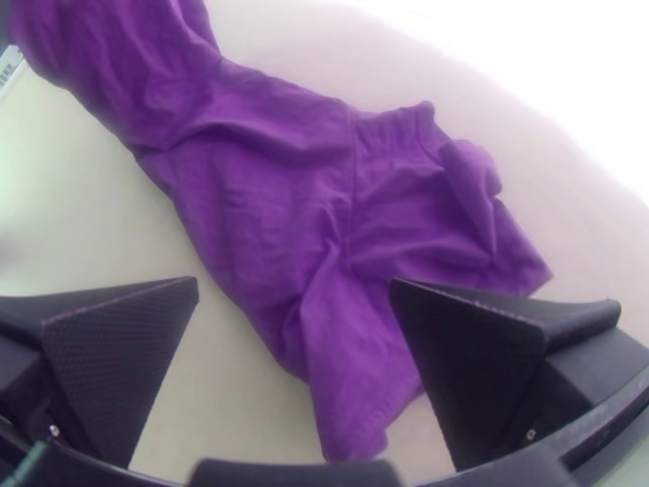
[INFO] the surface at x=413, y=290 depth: 94mm
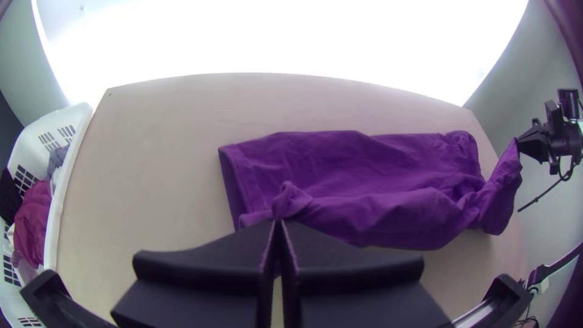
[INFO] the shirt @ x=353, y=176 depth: 281mm
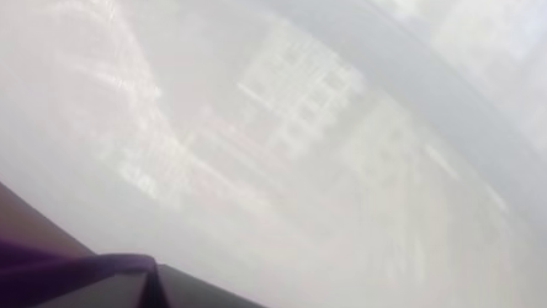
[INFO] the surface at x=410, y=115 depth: 392mm
